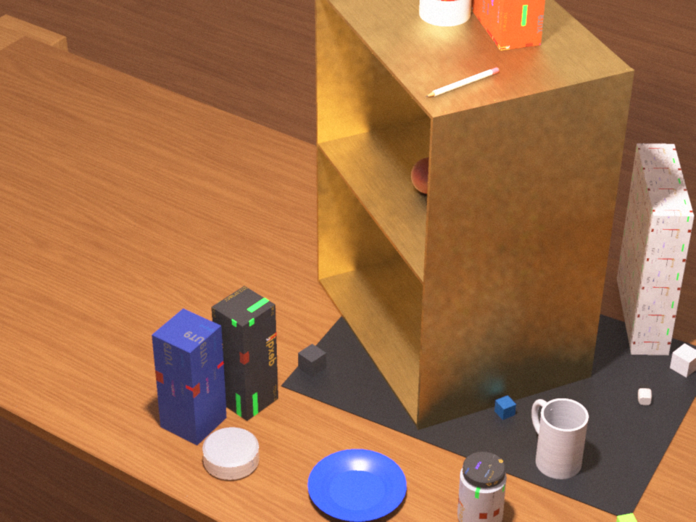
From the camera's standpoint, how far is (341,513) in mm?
2195

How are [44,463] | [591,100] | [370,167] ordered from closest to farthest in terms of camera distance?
1. [591,100]
2. [370,167]
3. [44,463]

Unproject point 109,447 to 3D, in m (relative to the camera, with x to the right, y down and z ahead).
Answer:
(-0.369, 0.289, 2.318)

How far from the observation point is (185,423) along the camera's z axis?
2.306 meters

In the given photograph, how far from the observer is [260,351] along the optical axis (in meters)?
2.310

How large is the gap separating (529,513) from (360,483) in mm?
255

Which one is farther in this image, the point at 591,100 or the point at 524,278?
the point at 524,278

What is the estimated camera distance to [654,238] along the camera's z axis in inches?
92.28

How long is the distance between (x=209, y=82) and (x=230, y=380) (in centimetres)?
222.2

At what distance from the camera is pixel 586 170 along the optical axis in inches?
85.39

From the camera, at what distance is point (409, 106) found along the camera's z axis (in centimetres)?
249.4

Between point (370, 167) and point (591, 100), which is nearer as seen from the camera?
point (591, 100)

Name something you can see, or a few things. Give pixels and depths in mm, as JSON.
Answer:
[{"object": "pen", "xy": [463, 82], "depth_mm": 2055}]

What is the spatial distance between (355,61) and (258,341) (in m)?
0.478

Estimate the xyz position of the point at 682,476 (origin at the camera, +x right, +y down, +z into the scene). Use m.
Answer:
(0.508, 0.327, 2.276)

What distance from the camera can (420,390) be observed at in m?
2.297

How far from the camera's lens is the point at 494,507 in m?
2.153

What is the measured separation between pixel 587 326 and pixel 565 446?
233 mm
